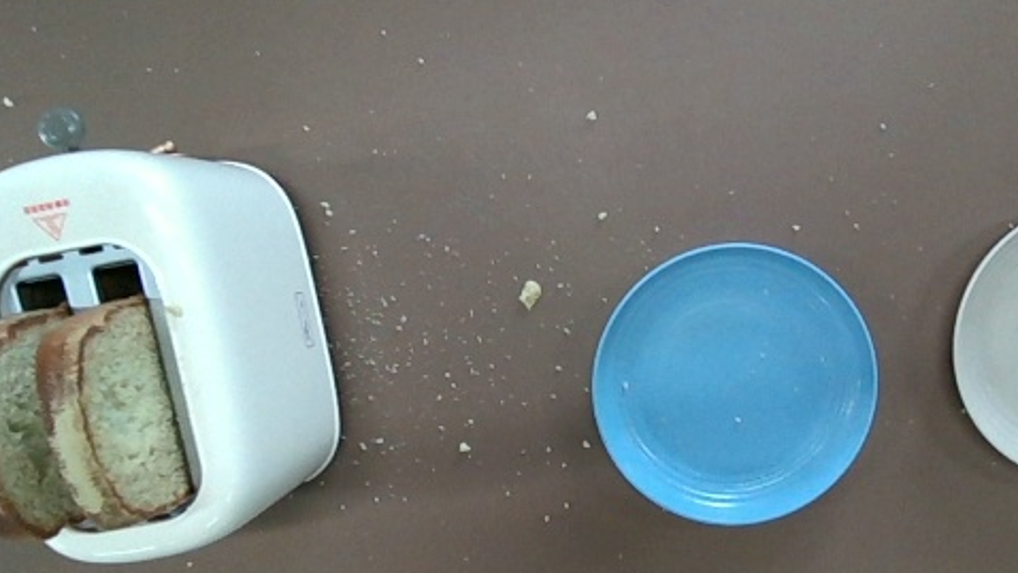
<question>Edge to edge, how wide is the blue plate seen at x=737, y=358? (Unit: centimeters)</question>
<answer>About 19.6 centimeters</answer>
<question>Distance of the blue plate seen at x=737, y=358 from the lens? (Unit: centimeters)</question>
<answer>About 58.6 centimeters</answer>
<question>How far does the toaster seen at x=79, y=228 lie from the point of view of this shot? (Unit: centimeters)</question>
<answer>About 42.3 centimeters</answer>
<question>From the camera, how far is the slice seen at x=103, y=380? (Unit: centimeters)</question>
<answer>About 38.5 centimeters</answer>
